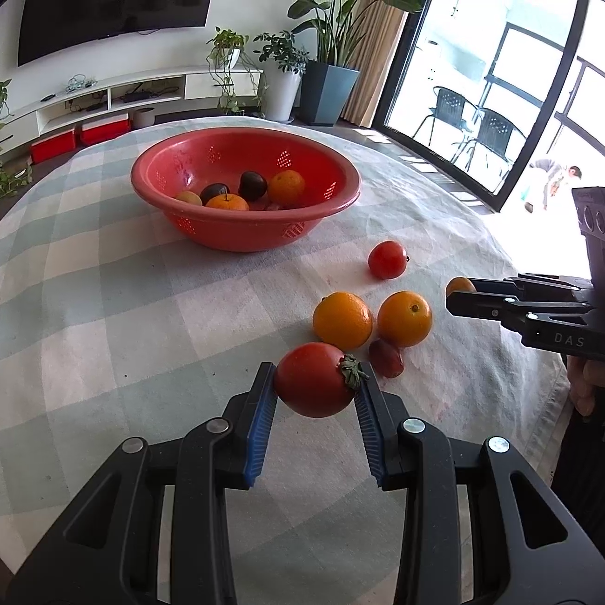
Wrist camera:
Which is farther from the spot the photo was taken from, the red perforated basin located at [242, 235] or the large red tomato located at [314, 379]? the red perforated basin
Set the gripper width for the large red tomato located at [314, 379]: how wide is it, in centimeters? 2.6 cm
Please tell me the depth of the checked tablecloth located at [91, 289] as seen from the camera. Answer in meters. 0.165 m
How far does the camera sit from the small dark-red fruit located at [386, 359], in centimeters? 17.4 cm
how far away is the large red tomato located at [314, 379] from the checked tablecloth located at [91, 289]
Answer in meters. 0.180 m
